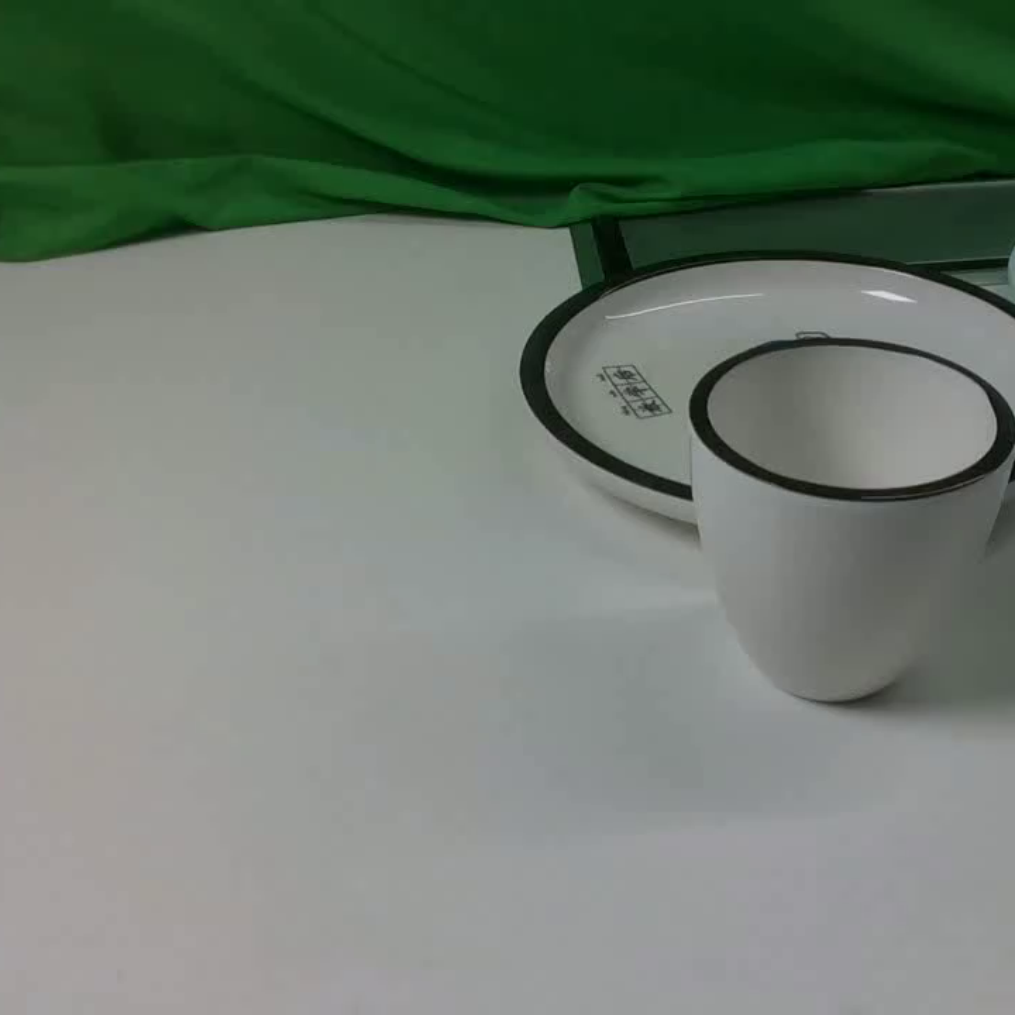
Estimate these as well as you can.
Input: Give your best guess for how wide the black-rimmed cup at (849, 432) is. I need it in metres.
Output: 0.068 metres
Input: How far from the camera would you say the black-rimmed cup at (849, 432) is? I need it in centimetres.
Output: 33.5 centimetres
